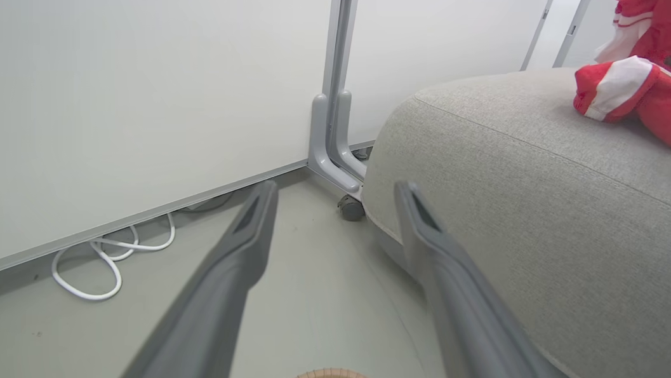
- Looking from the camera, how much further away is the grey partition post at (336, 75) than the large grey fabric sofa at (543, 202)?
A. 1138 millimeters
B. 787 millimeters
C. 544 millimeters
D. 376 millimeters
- D. 376 millimeters
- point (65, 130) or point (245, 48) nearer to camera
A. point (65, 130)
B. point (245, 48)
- A. point (65, 130)
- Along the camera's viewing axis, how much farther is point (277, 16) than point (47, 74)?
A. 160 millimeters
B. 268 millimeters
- A. 160 millimeters
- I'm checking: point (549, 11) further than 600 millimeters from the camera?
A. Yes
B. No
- A. Yes
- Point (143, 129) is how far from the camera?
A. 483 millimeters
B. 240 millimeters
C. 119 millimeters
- A. 483 millimeters
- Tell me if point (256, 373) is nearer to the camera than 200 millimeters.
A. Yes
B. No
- B. No
